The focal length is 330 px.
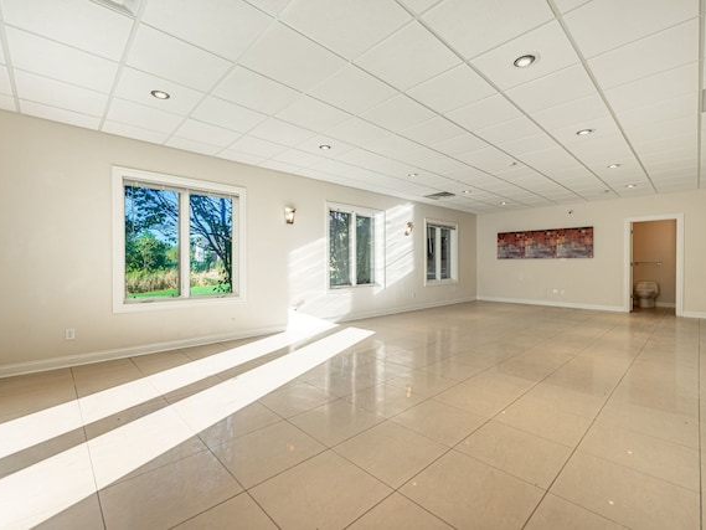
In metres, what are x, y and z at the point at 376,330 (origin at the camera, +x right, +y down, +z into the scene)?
(0.44, 1.19, 6.02)

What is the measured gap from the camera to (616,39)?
90.9 inches

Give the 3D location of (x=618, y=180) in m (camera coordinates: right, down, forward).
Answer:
(5.14, -1.63, 6.24)

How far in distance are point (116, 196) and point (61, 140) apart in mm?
778

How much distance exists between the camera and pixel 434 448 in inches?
85.7

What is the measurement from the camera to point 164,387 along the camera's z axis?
11.1ft

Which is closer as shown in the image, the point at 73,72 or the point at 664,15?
the point at 664,15

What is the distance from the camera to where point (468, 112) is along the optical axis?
3.52 metres

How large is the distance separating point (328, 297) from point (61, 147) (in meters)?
4.41

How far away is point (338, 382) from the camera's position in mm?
3437

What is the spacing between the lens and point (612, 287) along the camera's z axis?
8017mm

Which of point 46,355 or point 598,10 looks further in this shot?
point 46,355

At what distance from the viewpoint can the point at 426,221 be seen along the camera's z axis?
8833 mm

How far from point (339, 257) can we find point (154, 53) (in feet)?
15.7

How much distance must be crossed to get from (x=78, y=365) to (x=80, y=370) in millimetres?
209

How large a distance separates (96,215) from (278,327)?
9.88 feet

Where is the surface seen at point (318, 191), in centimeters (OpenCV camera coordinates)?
(-66, -142, 649)

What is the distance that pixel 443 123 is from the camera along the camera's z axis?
3.81 m

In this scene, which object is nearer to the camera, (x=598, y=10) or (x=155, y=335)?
(x=598, y=10)

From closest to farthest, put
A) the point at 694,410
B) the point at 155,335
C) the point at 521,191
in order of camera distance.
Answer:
the point at 694,410, the point at 155,335, the point at 521,191

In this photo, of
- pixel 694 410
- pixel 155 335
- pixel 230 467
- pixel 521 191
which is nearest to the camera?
pixel 230 467

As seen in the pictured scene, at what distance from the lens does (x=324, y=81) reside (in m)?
2.99

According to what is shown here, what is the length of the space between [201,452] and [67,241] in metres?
3.38
